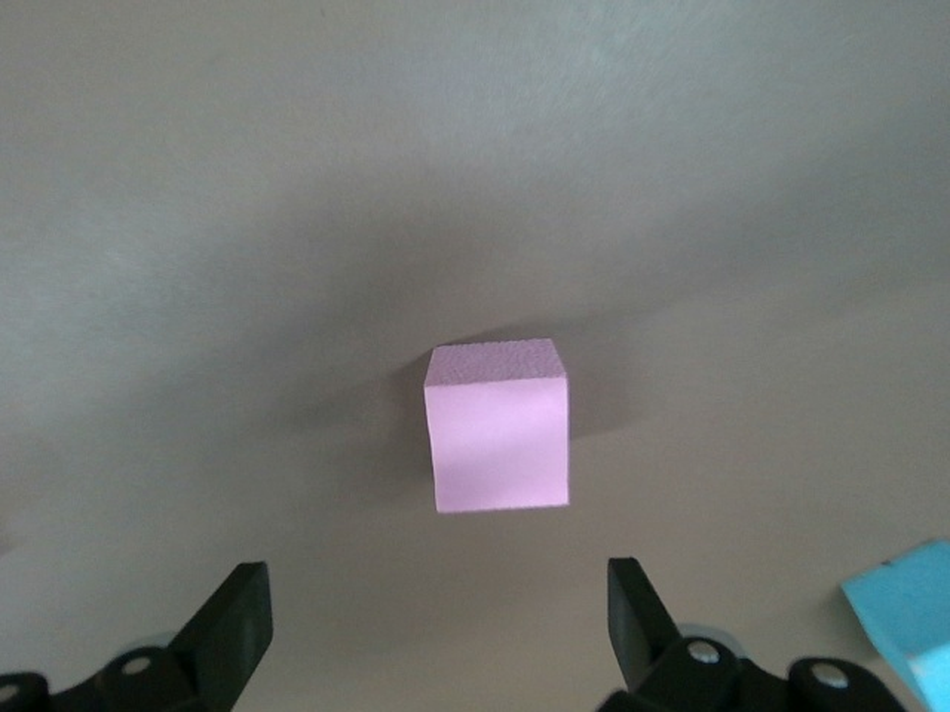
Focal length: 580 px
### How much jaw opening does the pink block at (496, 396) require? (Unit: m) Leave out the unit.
0.057

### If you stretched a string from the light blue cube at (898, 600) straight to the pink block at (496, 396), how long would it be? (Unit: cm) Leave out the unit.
27.8

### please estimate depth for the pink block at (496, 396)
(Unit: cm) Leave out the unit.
23.5

